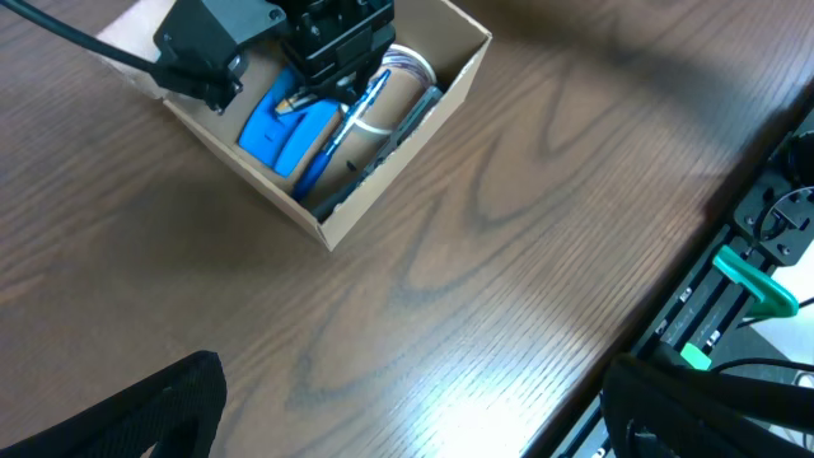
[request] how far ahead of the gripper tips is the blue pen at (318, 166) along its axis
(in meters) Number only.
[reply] 0.275
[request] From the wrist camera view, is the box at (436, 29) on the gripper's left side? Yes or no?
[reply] No
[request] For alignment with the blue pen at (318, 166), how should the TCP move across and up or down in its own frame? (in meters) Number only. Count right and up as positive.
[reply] (-0.079, -0.036)
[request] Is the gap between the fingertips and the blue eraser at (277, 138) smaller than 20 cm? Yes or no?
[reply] No
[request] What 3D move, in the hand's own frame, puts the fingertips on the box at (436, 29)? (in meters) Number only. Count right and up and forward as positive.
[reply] (0.022, 0.071, 0.301)
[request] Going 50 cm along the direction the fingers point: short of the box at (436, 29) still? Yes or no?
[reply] No
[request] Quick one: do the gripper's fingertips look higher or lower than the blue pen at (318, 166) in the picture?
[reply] Lower
